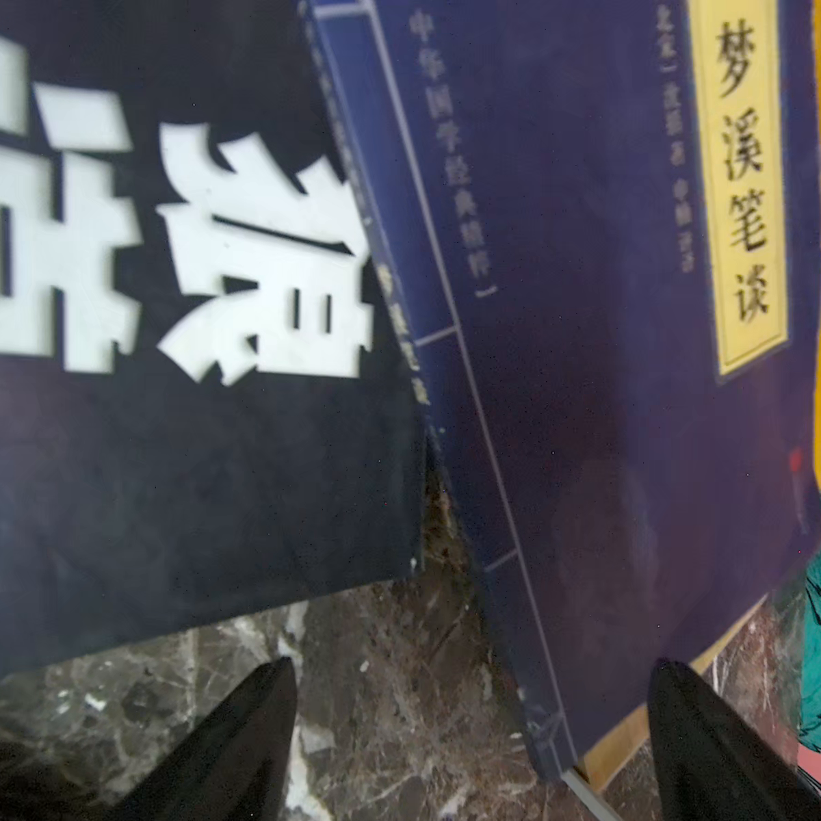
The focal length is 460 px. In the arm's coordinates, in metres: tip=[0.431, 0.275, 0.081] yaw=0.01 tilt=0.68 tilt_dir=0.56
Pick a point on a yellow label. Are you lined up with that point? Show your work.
Yellow label: at (736, 38)
Going straight down, the gripper lands at: (382, 606)
Gap right in the image ≈ 0.076 m
Gap up in the image ≈ 0.136 m
Image right, in the arm's axes = (cos(yaw), sin(yaw)) = (cos(0.01), sin(0.01)) = (1.000, 0.010)
Image up, in the arm's axes = (-sin(yaw), cos(yaw)) = (-0.010, 1.000)
Move = gap right × image right + gap up × image up = 0.076 × (1.000, 0.010) + 0.136 × (-0.010, 1.000) = (0.075, 0.137) m
Target = tip + move = (0.431, 0.275) + (0.075, 0.137) = (0.506, 0.412) m
Length of the move = √(0.075² + 0.137²) = 0.156 m
Lined up (within 0.02 m)? 0.156 ≥ 0.02, so no
